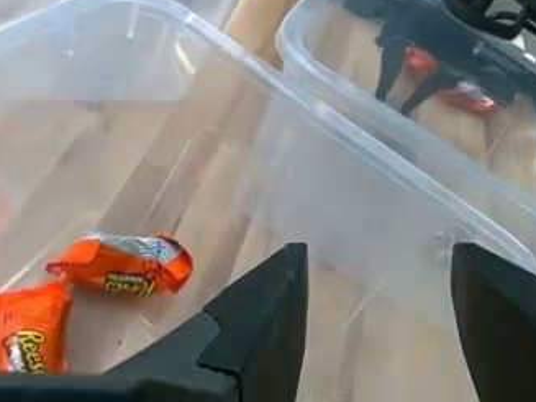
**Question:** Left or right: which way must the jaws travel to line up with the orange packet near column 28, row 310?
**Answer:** left

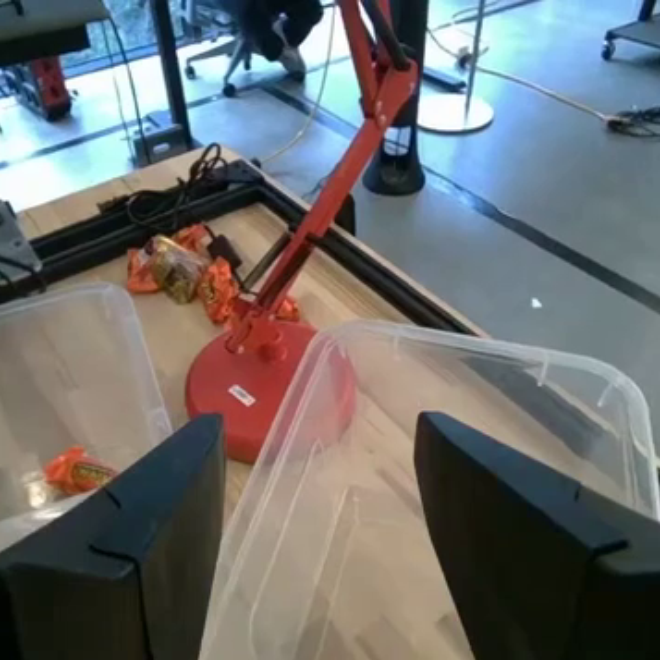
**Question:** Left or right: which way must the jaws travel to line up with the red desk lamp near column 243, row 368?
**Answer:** left

